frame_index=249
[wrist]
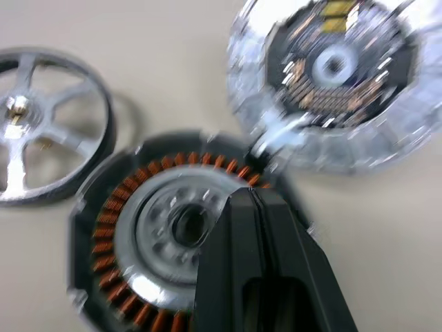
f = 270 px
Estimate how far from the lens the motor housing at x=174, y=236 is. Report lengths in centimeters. 10.5 cm
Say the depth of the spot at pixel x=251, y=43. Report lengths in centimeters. 11.9 cm
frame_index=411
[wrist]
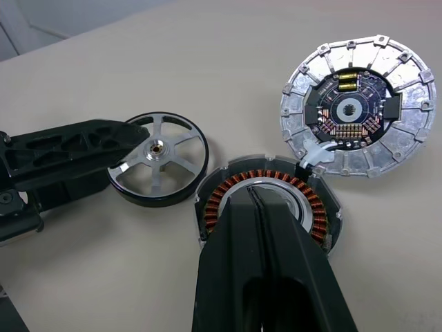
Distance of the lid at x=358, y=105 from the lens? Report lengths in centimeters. 17.4 cm
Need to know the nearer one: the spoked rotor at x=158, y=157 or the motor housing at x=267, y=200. the motor housing
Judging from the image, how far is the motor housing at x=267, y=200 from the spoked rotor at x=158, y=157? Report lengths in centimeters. 14.1 cm
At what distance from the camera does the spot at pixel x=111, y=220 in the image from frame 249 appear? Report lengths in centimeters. 10.7 cm
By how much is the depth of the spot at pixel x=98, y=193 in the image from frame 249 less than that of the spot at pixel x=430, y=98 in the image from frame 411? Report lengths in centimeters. 4.2 cm
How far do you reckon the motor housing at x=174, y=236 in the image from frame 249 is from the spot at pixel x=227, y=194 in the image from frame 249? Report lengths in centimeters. 2.8 cm
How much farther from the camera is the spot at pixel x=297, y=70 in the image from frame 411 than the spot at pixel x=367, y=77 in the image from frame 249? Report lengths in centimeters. 8.1 cm
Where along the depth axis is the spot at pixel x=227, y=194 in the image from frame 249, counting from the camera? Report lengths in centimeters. 11.7 cm
